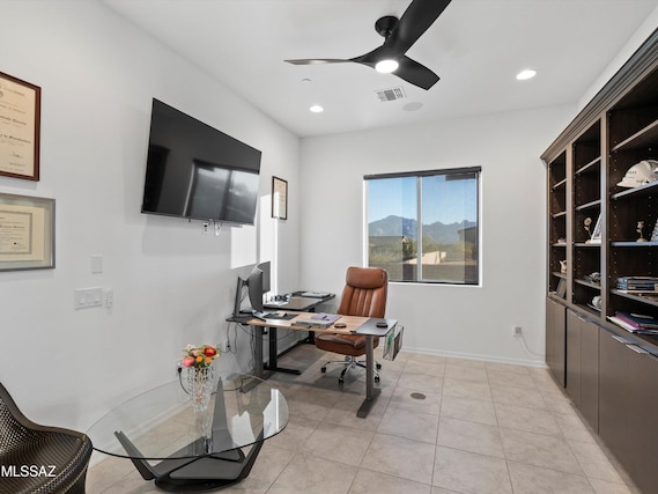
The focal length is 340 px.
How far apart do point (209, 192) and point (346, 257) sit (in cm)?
223

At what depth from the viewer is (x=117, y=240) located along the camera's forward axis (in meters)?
2.28

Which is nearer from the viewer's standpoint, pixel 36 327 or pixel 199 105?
pixel 36 327

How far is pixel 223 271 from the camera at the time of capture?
329 centimetres

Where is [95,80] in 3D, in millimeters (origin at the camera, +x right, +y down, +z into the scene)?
(-1482, -1055, 2138)

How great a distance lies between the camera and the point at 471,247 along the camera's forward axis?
13.8 feet

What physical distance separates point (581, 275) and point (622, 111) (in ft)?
4.42

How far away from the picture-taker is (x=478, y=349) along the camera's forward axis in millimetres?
4062

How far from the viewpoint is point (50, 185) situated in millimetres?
1898

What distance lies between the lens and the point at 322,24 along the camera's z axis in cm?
236

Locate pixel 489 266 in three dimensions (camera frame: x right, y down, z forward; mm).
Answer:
(1883, 230, 4014)

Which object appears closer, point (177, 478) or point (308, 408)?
point (177, 478)

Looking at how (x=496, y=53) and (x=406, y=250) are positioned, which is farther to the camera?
(x=406, y=250)

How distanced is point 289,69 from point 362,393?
2.99 m

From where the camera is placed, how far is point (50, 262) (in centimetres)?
189

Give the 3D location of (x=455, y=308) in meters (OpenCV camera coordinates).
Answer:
(1.53, 0.75, 4.16)

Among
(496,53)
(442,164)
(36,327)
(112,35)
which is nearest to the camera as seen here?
(36,327)

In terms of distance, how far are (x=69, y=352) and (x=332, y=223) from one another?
3.28 metres

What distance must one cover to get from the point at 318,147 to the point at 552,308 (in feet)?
11.2

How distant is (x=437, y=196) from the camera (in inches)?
171

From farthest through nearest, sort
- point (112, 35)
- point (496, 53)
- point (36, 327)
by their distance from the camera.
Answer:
1. point (496, 53)
2. point (112, 35)
3. point (36, 327)

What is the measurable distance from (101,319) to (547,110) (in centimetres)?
463

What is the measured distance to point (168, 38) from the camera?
2.54 meters
